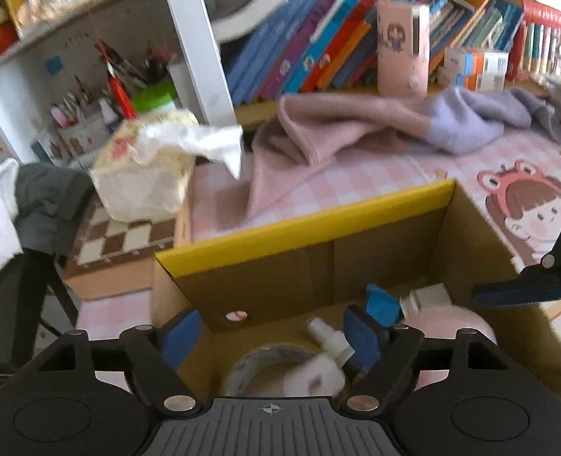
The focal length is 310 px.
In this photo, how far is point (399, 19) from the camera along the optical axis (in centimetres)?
34.6

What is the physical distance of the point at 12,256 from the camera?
324 millimetres

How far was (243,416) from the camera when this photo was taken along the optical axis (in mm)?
52

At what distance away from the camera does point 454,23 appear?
1.360 ft

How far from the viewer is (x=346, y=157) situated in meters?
0.42

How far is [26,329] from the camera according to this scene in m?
0.30

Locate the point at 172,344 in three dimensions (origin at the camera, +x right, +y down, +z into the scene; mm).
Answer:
(-40, 43, 104)

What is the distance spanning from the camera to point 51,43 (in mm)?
476

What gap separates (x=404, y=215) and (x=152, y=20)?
0.61 metres

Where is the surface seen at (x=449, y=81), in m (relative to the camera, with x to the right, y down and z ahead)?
(0.302, -0.262, 0.453)

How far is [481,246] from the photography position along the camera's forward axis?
0.18m

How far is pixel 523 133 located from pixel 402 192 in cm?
45.6

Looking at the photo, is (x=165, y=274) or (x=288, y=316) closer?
(x=165, y=274)

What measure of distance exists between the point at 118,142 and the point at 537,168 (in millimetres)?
572

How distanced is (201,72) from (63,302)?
19.31 inches

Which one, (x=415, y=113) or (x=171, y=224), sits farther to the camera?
(x=415, y=113)

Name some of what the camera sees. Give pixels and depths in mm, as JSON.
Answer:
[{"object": "tissue pack", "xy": [146, 181], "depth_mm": 276}, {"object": "yellow-rimmed cardboard box", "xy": [315, 219], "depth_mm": 188}, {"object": "pink checked bench", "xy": [397, 173], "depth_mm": 384}, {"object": "small white spray bottle", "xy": [328, 336], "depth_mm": 225}, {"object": "chessboard", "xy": [125, 240], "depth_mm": 303}]

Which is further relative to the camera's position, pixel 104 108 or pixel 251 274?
pixel 104 108
